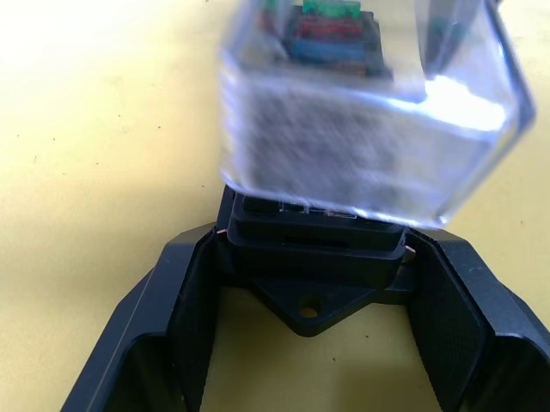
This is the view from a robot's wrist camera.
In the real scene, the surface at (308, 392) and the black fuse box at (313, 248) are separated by 35 millimeters, point to point.
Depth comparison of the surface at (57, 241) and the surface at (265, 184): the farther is the surface at (57, 241).
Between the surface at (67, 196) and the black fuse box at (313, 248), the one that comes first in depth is the black fuse box at (313, 248).
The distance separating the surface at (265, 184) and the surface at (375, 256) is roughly 28 millimeters.
